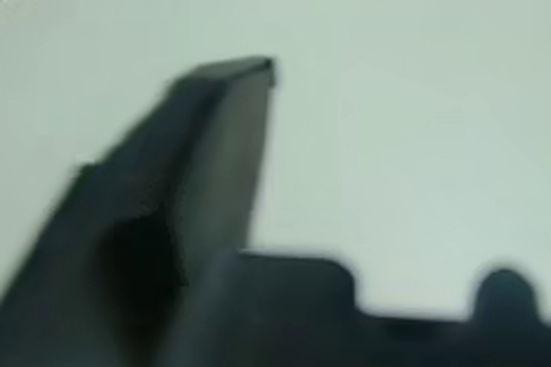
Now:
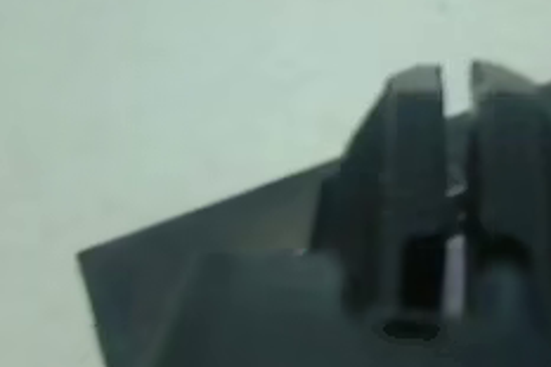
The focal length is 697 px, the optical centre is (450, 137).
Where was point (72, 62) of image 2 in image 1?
[525, 195]
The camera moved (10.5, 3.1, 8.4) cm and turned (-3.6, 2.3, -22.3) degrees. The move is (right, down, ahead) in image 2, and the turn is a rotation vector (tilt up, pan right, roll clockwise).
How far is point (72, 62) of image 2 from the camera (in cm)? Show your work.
In image 1: (525, 195)
Lens distortion: small
Corrected for the turn = (525, 195) rotated by (3.6, -2.3, 22.3) degrees = (478, 171)
Disparity in x = 478 - 72 = 406 px
Pixels from centre = 478 - 450 = 28 px
Depth = (focal length × move right - pixels from centre × move ahead) / disparity = (697 × 10.5 - 28 × 8.4) / 406 = (7318.5 - 235.2) / 406 = 7083.3 / 406 = 17.4 cm
